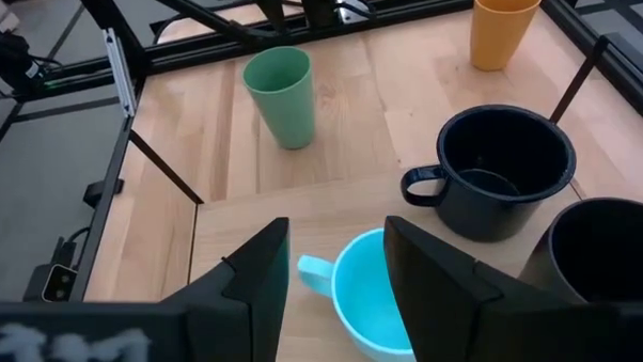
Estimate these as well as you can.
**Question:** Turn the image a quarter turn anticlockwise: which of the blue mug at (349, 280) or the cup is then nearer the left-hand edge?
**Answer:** the cup

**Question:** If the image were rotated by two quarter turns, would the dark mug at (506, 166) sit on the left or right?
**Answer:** left

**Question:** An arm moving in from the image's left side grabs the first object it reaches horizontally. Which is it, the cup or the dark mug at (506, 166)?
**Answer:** the cup

